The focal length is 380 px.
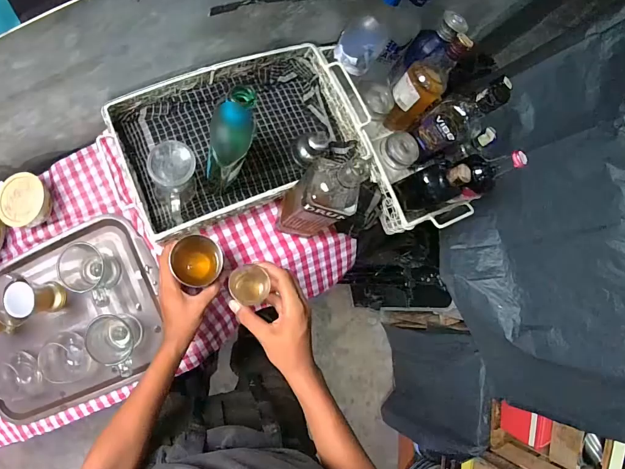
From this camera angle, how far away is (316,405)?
0.421m

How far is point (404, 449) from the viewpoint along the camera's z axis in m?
1.435

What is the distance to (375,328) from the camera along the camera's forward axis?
1541 mm

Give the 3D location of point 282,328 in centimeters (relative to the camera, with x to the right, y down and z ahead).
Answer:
(-3.3, 10.8, 42.5)

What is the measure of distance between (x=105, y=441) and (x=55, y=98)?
511 millimetres

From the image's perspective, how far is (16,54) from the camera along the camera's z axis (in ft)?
1.052

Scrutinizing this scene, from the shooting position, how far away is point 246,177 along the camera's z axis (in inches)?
26.12

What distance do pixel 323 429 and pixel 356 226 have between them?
1.276ft

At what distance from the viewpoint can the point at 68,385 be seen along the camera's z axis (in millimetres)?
535

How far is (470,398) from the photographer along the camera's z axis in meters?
1.043

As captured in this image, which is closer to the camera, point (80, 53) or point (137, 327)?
point (80, 53)

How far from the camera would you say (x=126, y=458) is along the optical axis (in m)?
0.347

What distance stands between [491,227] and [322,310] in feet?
2.621

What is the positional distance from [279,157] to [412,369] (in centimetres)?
105.6

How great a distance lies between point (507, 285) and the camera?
79.9 cm

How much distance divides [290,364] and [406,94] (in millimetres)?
529

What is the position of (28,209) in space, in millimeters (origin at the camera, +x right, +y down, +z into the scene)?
(-480, -59, 515)

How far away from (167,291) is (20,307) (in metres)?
0.236

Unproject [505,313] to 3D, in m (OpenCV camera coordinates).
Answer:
(0.464, 0.162, 0.791)
